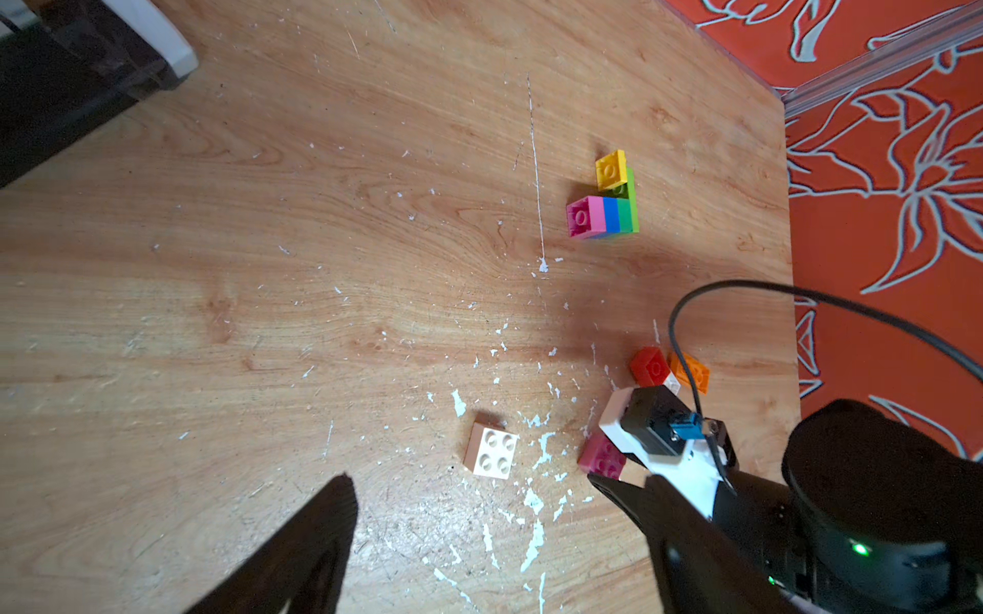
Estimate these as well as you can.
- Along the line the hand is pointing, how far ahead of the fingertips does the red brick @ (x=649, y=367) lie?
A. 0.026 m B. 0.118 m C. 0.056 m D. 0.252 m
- D
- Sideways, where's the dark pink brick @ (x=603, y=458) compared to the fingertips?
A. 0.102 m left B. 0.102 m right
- B
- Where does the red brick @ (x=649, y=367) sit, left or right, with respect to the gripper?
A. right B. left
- A
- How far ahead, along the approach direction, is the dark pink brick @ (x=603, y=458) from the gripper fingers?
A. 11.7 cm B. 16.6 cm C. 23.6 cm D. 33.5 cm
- B
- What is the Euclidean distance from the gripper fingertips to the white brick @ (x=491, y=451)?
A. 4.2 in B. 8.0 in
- B
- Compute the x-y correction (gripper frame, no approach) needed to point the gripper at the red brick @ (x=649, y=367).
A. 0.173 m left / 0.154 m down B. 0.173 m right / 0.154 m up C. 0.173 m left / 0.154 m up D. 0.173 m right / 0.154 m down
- D
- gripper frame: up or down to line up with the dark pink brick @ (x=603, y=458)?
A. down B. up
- A
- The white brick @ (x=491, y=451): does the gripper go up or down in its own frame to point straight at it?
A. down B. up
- A
